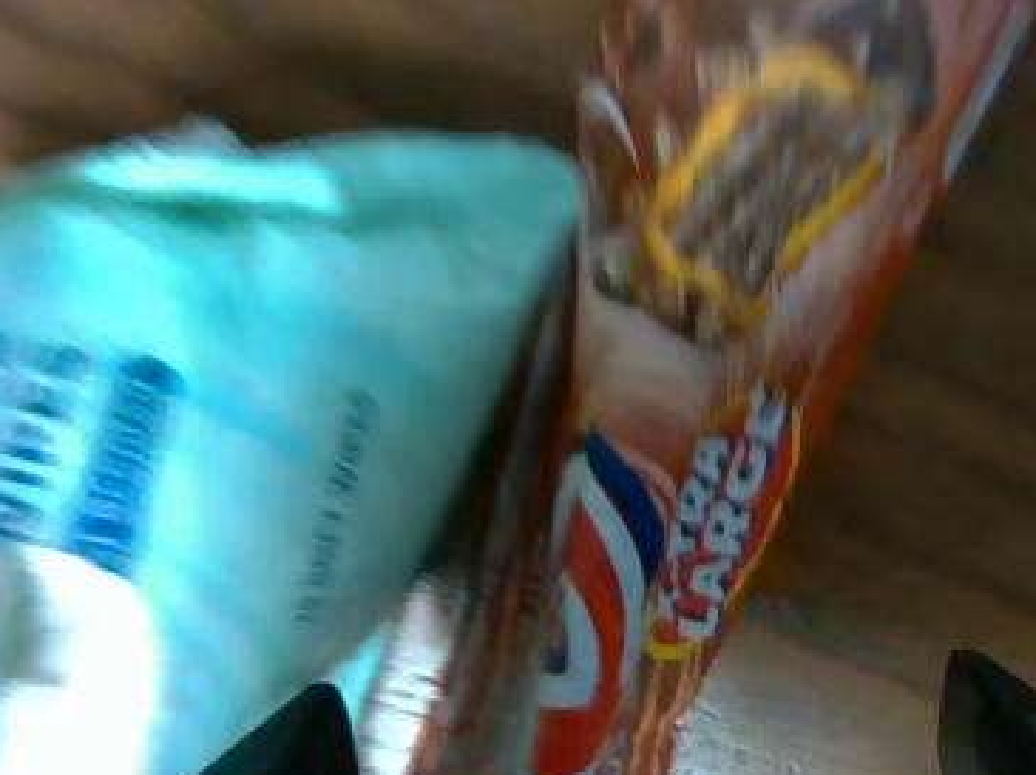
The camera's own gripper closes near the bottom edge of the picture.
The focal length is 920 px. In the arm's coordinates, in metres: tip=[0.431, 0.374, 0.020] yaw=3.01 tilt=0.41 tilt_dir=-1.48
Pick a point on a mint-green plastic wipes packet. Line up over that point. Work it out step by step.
Mint-green plastic wipes packet: pixel (171, 359)
Going straight down, the gripper lands at: (620, 751)
Error right in the picture ≈ -0.037 m
Error up in the picture ≈ 0.041 m
Picture right, in the arm's axes = (cos(yaw), sin(yaw)) = (cos(3.01), sin(3.01)) = (-0.991, 0.131)
Picture up, in the arm's axes = (-sin(yaw), cos(yaw)) = (-0.131, -0.991)
Move = error right × picture right + error up × picture up = -0.037 × (-0.991, 0.131) + 0.041 × (-0.131, -0.991) = (0.031, -0.045) m
Goal = tip + move = (0.431, 0.374) + (0.031, -0.045) = (0.462, 0.329) m
Length of the move = √(0.031² + (-0.045)²) = 0.055 m
Lined up to begin with (within 0.02 m)? 0.055 ≥ 0.02, so no
